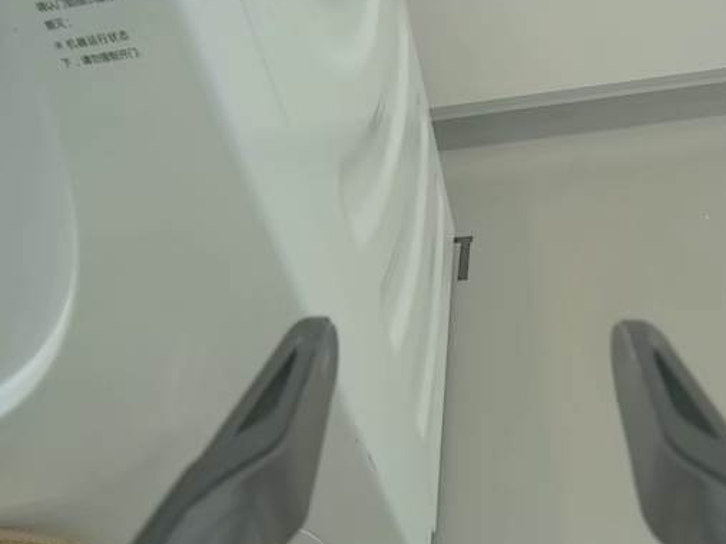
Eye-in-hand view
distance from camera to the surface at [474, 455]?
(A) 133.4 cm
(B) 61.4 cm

(B)

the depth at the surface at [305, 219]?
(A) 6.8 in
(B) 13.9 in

(B)

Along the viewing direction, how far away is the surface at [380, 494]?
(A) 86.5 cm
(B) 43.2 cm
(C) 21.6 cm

(B)

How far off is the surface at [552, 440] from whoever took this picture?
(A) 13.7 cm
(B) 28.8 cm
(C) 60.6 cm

(C)

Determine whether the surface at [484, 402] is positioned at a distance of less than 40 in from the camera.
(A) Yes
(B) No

(A)

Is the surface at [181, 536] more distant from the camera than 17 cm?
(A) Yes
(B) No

(B)

